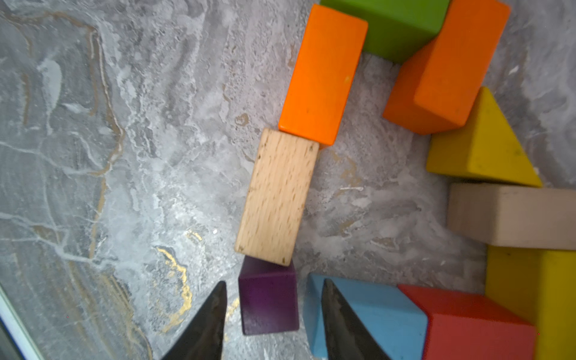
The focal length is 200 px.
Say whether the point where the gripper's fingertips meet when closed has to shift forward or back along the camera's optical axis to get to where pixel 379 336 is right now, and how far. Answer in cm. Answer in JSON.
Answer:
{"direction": "back", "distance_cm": 3.2}

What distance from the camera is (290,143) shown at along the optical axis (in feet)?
0.324

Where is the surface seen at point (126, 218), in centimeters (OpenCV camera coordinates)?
(-9.4, 2.4, 12.6)

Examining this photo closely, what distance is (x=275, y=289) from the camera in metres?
0.097

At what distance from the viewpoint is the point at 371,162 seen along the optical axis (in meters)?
0.128

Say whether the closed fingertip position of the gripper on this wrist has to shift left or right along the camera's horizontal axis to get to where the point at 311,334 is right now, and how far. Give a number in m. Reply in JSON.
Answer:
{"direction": "right", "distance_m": 0.019}

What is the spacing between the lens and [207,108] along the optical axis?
0.125 meters

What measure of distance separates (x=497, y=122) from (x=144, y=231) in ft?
0.665

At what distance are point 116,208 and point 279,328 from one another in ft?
0.382

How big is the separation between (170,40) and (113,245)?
124mm

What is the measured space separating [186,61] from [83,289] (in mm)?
149

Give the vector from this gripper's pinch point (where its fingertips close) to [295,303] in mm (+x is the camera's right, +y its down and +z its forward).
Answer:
(9, 7, 3)

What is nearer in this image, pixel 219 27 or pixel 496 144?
pixel 496 144

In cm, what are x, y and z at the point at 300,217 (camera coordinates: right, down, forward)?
(1.2, 1.8, 10.0)

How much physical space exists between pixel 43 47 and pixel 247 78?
12.5 centimetres

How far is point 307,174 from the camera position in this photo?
99mm

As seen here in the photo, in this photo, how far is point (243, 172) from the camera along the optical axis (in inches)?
5.00

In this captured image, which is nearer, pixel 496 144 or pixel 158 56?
pixel 496 144

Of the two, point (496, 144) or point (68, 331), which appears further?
point (68, 331)

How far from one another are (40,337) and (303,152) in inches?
7.74

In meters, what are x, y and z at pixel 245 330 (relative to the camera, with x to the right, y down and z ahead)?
(-0.015, 0.070, 0.098)

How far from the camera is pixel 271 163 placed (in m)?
0.099

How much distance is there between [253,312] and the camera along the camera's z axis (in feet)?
0.320

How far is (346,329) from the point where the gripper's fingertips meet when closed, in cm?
3.2

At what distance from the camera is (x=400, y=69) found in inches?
4.89
